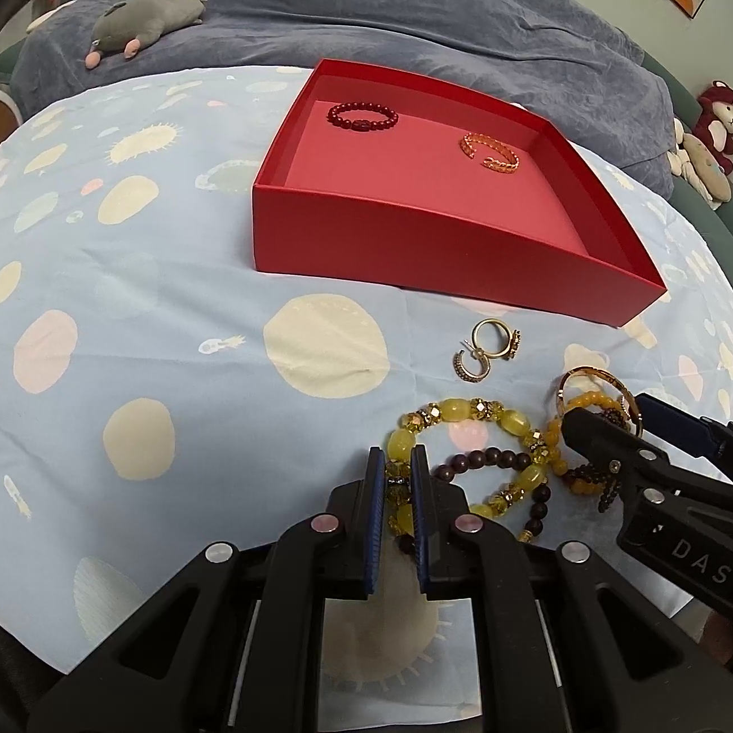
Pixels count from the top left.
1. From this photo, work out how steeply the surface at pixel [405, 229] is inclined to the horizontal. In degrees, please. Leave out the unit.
90
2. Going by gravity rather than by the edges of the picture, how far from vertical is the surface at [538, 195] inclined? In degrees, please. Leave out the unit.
89
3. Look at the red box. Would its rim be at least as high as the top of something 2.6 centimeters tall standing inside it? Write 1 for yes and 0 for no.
1
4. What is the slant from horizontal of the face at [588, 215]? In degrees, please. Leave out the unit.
88
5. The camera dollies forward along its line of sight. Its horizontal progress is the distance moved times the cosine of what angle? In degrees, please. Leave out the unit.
62
